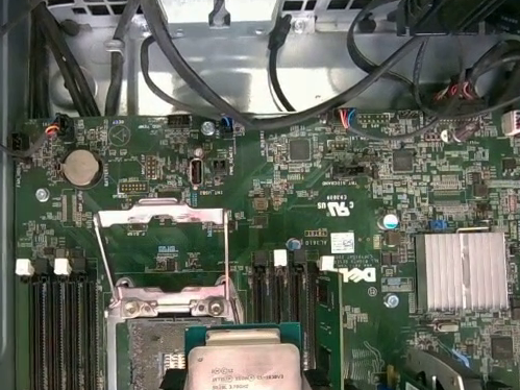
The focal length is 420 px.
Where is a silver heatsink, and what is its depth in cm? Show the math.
Location: (463, 276)
Edges: (417, 273), (505, 270)
Size in pixels = sqrt((505 - 417)**2 + (273 - 270)**2) = 88 px
True size ~ 4.5 cm
Distance from the camera = focal length * true size / size in pixels = 420 * 4.5 / 88 = 21.5 cm
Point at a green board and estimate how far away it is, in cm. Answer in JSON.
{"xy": [314, 188], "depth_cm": 23.3}
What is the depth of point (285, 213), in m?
0.232
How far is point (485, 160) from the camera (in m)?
0.232
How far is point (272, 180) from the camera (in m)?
0.233
